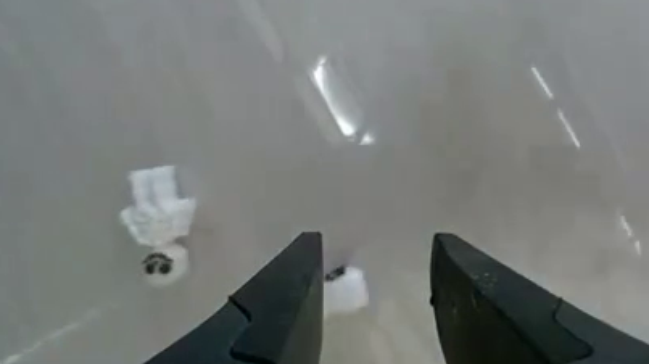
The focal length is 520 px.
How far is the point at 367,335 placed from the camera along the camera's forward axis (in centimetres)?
16.0

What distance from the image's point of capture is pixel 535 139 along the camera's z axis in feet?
0.47

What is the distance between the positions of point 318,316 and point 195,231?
8.5 cm

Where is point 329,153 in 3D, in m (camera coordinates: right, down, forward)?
(0.002, -0.008, 0.154)

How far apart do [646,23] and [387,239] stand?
0.09 m

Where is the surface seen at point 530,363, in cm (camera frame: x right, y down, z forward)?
(2.6, 2.3, 6.5)

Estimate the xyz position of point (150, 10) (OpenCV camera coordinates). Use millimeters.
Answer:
(-52, -51, 156)

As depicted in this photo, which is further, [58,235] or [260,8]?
[58,235]

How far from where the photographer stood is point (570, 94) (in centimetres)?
14.1

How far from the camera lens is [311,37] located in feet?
0.49

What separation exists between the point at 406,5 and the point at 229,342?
0.365 ft

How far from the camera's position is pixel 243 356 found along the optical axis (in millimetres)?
61

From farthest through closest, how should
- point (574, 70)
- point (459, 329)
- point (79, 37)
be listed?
point (79, 37) → point (574, 70) → point (459, 329)

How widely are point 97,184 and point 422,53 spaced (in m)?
0.11

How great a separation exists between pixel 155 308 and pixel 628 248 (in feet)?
0.47

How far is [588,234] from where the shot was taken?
0.479 feet

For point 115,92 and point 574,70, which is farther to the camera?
point 115,92

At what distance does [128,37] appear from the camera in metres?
0.16

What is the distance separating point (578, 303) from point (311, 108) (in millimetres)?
96

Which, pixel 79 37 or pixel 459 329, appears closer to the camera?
pixel 459 329

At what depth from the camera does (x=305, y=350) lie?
7.7 centimetres

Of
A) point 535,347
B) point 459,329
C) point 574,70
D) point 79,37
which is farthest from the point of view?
point 79,37

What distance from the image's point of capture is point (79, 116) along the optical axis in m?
0.17
